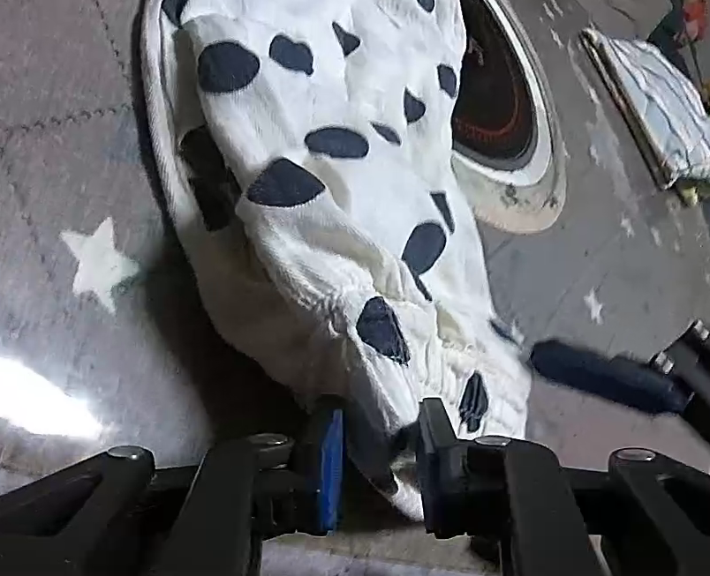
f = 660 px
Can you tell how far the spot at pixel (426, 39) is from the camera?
Approximately 13.4 inches.
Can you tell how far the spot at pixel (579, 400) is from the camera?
Approximately 14.4 inches.
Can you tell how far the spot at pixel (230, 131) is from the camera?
Approximately 7.4 inches.
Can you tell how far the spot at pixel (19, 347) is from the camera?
Approximately 6.1 inches.
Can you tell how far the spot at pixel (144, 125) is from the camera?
Approximately 8.2 inches.
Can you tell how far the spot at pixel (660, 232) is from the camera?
Approximately 25.0 inches.
